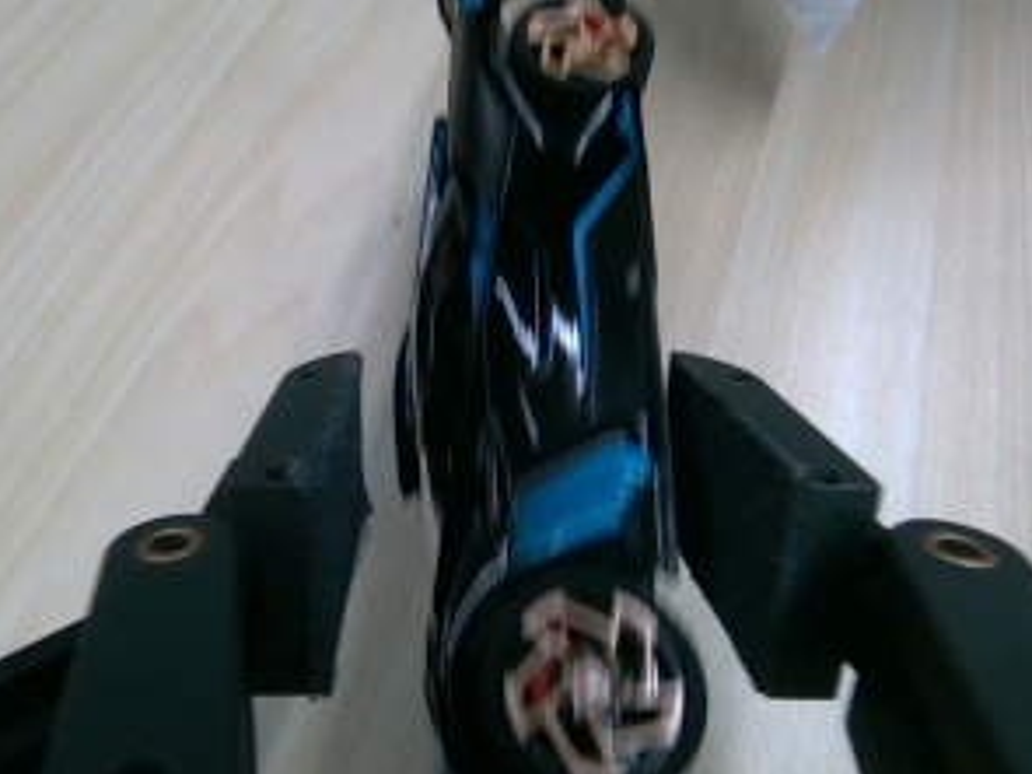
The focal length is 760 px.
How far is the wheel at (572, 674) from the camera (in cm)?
7.1
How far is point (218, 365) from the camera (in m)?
0.167
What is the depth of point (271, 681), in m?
0.075
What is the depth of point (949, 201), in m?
0.171
